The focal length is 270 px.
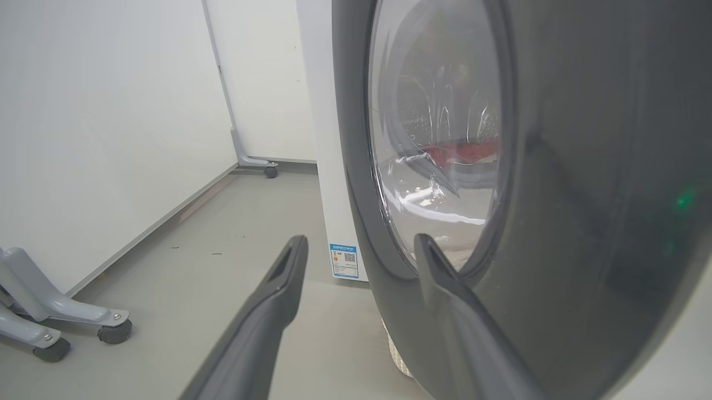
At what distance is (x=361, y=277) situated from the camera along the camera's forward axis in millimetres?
627

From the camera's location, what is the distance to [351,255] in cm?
61.0
